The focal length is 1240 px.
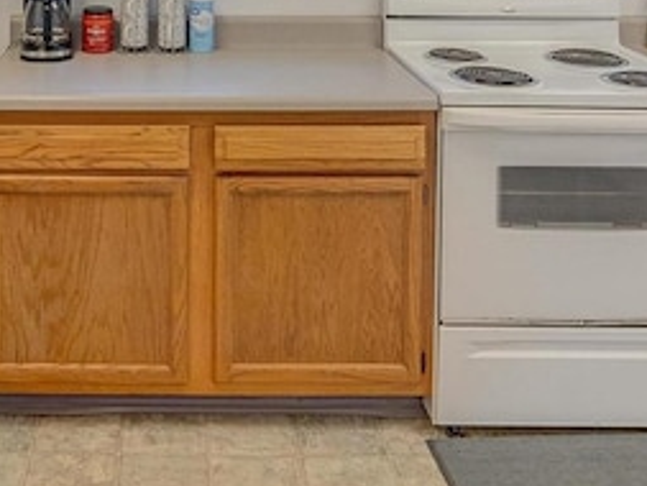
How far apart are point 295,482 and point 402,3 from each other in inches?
62.4

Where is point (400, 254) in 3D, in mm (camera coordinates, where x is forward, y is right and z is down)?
(3193, 192, 27)

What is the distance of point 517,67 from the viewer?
349 centimetres

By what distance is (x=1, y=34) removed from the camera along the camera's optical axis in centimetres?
385

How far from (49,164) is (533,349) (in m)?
1.30

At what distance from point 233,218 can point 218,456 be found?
587 mm

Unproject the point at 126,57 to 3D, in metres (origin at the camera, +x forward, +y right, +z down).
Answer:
(3.62, -0.58, -0.55)

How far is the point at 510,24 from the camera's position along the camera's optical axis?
12.7ft

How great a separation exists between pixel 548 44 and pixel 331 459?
1523mm

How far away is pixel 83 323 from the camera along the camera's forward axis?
3.15 meters

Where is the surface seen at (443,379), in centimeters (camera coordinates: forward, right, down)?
(323, 30, 34)

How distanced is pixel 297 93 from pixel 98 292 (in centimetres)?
72

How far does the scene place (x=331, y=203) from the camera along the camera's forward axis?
3147 mm

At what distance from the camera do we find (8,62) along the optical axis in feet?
11.5

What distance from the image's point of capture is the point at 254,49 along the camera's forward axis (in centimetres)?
381

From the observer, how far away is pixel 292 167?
10.2 ft

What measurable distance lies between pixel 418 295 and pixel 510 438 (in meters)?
0.43

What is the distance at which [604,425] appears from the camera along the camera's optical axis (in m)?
3.29
